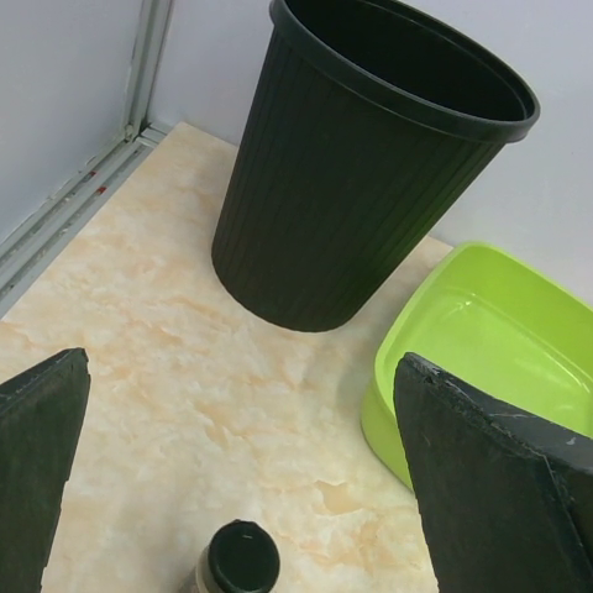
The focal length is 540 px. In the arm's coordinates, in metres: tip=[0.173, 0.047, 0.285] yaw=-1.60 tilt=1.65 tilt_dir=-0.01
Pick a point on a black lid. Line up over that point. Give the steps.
Black lid: pixel (243, 552)
Going straight down, the gripper lands: below the image
Gap right in the image ≈ 0.061 m
Gap up in the image ≈ 0.014 m
Image right, in the arm's axes = (cos(yaw), sin(yaw)) = (cos(-1.60), sin(-1.60)) = (-0.029, -1.000)
Image up, in the arm's axes = (-sin(yaw), cos(yaw)) = (1.000, -0.029)
Move = gap right × image right + gap up × image up = 0.061 × (-0.029, -1.000) + 0.014 × (1.000, -0.029) = (0.012, -0.061) m
Target = tip + move = (0.173, 0.047) + (0.012, -0.061) = (0.185, -0.014) m
Distance to move = √(0.012² + (-0.061)²) = 0.062 m
Lined up to begin with (within 0.02 m)? 0.062 ≥ 0.02, so no
